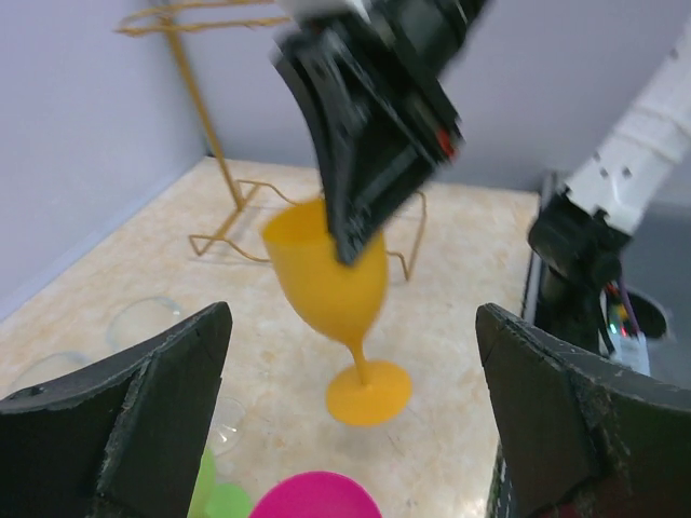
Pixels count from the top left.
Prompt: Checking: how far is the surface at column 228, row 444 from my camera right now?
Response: 0.439 metres

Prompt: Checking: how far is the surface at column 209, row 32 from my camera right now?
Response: 0.820 metres

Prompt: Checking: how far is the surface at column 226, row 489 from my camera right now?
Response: 0.402 metres

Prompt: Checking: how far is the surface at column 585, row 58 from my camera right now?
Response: 0.607 metres

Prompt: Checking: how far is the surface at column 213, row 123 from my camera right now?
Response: 0.969 metres

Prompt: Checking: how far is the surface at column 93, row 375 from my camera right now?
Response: 0.086 metres

